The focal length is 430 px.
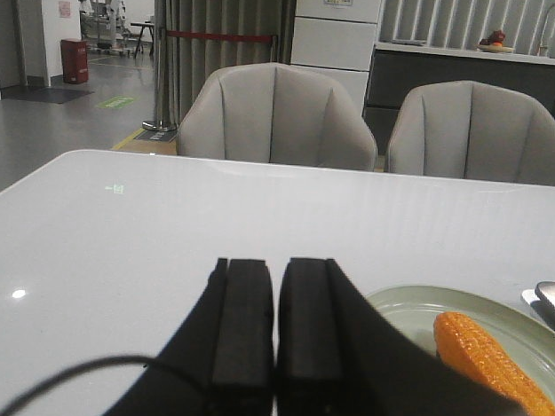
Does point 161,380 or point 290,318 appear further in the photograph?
point 290,318

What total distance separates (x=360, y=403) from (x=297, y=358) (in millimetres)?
15

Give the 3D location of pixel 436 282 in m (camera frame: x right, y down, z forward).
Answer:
(0.186, 0.087, 0.517)

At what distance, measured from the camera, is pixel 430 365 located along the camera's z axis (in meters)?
0.074

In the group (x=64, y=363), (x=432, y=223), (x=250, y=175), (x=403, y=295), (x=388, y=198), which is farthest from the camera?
(x=250, y=175)

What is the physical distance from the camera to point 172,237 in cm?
56.8

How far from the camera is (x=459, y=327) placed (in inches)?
14.45

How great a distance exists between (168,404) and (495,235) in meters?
0.680

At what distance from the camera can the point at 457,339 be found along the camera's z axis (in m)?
0.355

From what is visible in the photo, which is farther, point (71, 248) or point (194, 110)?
point (194, 110)

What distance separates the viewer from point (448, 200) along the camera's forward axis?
2.550ft

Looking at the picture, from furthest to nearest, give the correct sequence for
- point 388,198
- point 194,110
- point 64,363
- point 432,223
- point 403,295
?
point 194,110 → point 388,198 → point 432,223 → point 403,295 → point 64,363

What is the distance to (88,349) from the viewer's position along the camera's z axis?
0.374m

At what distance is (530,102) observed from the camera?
3.777 feet

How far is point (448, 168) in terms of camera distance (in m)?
1.189

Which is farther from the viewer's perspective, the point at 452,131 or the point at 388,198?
the point at 452,131

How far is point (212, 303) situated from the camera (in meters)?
0.094

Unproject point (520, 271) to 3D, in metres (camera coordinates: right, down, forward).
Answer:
(0.306, 0.080, 0.557)

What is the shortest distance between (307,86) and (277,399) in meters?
1.117

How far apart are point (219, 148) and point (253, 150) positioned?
9.9cm

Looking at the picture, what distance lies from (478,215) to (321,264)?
0.687 metres

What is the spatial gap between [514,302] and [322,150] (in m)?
0.708

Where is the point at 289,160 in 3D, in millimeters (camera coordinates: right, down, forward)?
(31, -127, 1171)
